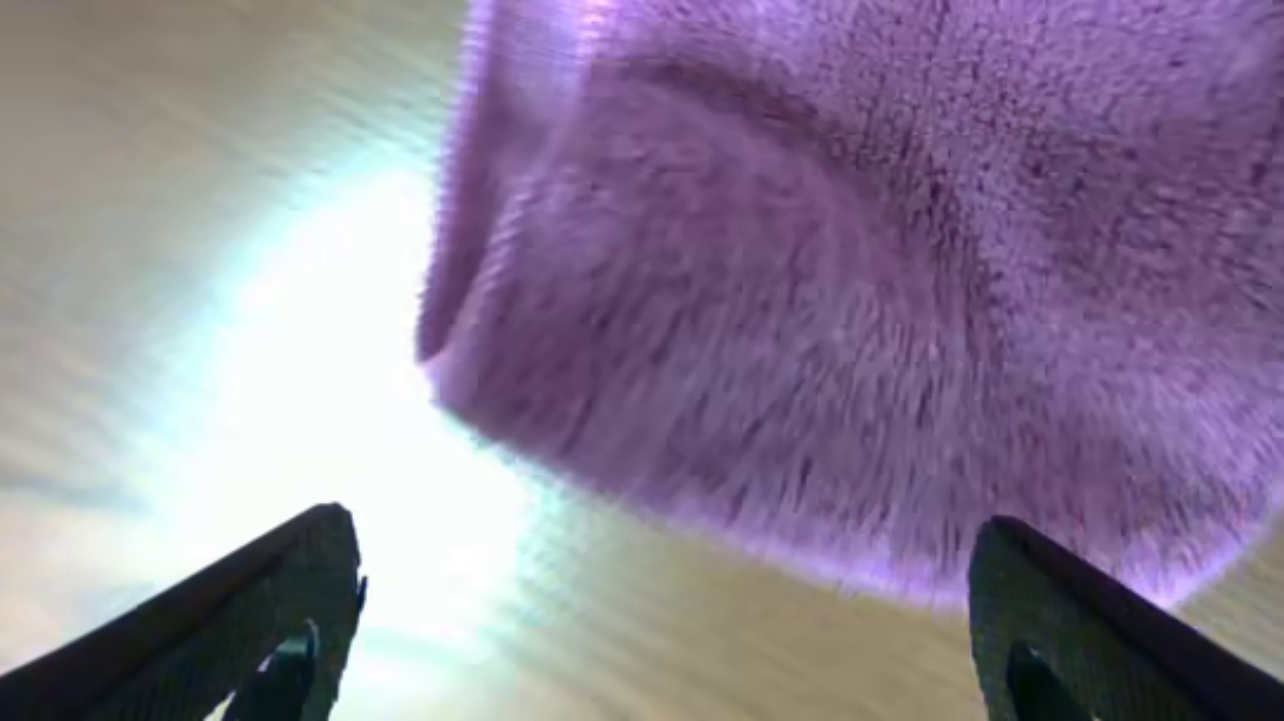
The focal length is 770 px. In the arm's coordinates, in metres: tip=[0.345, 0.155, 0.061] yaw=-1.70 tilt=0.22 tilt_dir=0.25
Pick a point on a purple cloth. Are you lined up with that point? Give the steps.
Purple cloth: at (932, 228)
Spot straight below the gripper: (676, 463)
Error right in the image ≈ 0.043 m
Error up in the image ≈ 0.036 m
Image right, in the arm's axes = (cos(yaw), sin(yaw)) = (cos(-1.70), sin(-1.70)) = (-0.129, -0.992)
Image up, in the arm's axes = (-sin(yaw), cos(yaw)) = (0.992, -0.129)
Move = error right · image right + error up · image up = 0.043 · (-0.129, -0.992) + 0.036 · (0.992, -0.129) = (0.030, -0.047) m
New position = tip + move = (0.345, 0.155) + (0.030, -0.047) = (0.375, 0.108) m
Length of the move = √(0.030² + (-0.047)²) = 0.056 m
Lined up (within 0.02 m)? 0.056 ≥ 0.02, so no
